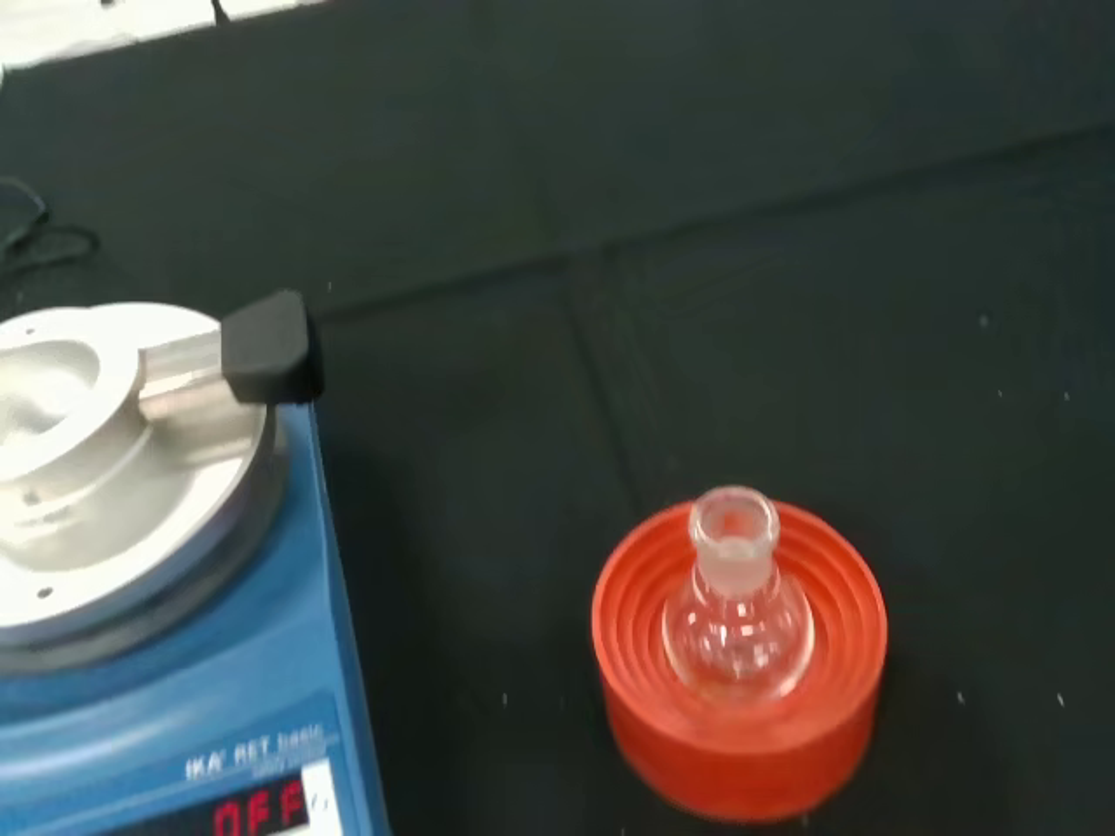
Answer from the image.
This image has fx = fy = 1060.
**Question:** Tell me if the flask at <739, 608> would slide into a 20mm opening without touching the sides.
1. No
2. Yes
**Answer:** 1.

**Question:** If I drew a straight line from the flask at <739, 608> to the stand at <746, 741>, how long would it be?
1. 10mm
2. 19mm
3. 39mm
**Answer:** 3.

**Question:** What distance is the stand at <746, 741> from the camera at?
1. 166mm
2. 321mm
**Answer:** 2.

